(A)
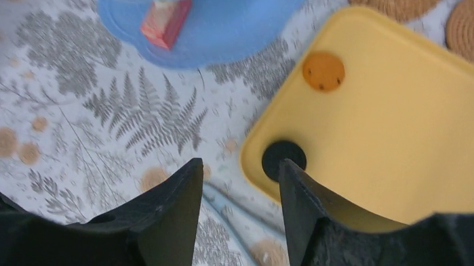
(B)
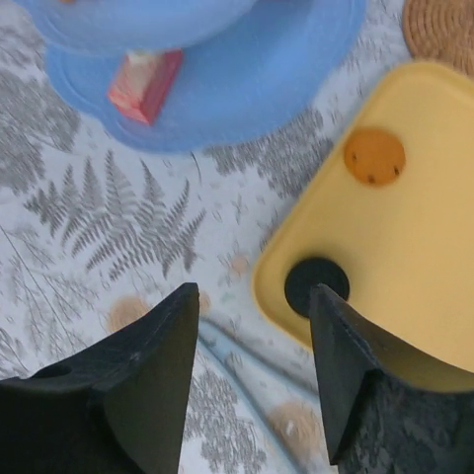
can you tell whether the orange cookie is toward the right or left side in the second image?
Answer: Right.
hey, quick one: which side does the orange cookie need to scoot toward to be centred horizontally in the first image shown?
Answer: Left.
